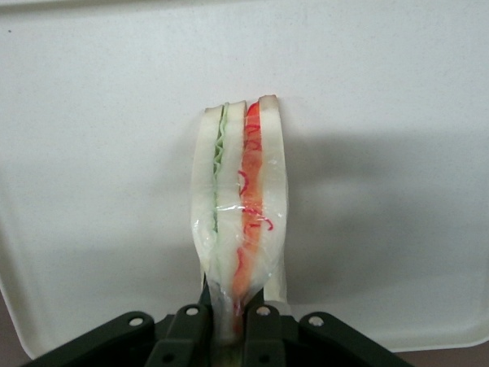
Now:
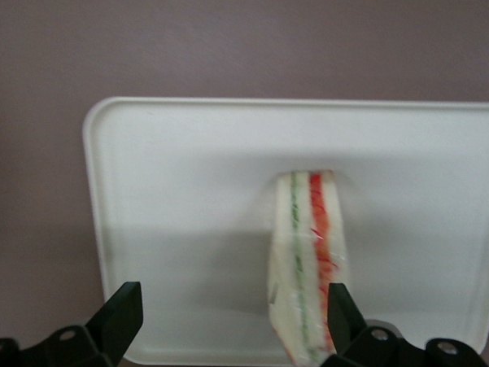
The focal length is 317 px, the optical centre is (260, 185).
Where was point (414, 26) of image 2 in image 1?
out of view
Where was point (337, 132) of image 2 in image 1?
[275, 38]
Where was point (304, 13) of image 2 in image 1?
out of view
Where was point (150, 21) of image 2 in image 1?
out of view
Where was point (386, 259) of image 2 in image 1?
[371, 211]
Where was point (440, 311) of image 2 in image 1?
[450, 271]
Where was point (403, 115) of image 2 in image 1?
out of view
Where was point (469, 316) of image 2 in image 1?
out of view
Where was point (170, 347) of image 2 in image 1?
hidden
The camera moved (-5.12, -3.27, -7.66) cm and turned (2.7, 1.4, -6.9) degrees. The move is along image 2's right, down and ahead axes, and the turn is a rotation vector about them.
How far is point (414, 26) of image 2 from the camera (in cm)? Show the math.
In image 1: out of view, so can't triangulate
Depth by eye ~ 25.1 cm
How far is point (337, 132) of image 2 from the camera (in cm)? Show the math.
In image 1: (275, 38)
Lens distortion: small
Corrected for the turn = (275, 38) rotated by (-2.7, -1.4, 6.9) degrees = (283, 58)
Parallax in y = 58 - 132 = -74 px
Pixels from centre = 58 - 185 = -127 px
Depth = (focal length * move down - pixels from centre * move ahead) / parallax = (317 * (-3.27) - (-127) * (-7.66)) / (-74) = (-1036.59 - 972.82) / (-74) = -2009.41 / (-74) = 27.2 cm
